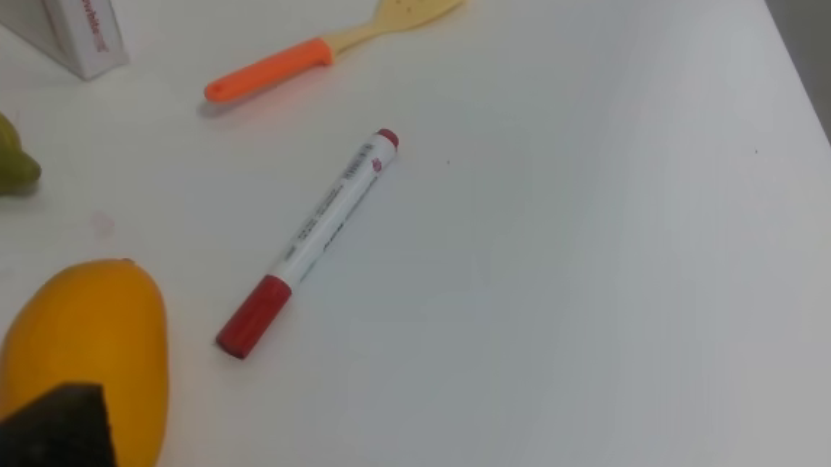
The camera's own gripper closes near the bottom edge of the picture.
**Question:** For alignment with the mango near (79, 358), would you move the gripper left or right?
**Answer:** Left.

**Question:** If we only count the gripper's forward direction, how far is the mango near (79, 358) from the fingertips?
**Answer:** 8 inches.

